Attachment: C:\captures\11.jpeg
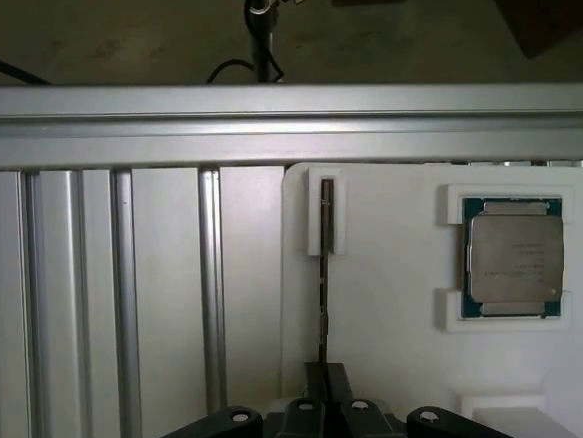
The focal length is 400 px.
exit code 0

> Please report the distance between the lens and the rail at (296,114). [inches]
roughly 7.3 inches
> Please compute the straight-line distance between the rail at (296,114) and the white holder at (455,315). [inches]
roughly 4.6 inches
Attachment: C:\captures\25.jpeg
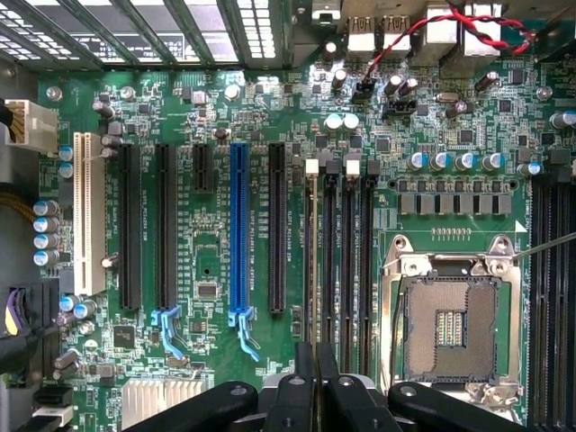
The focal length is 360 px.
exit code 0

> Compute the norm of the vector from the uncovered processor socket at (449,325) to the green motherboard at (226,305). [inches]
roughly 4.9 inches
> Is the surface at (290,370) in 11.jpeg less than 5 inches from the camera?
no
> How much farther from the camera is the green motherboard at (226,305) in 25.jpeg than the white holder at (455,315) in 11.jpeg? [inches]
1.1 inches
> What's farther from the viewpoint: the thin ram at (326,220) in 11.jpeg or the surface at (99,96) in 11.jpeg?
the surface at (99,96) in 11.jpeg
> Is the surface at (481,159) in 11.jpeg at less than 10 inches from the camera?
yes
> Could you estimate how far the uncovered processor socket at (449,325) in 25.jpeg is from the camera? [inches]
roughly 7.7 inches
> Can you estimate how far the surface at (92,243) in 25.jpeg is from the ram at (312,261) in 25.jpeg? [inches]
roughly 4.6 inches
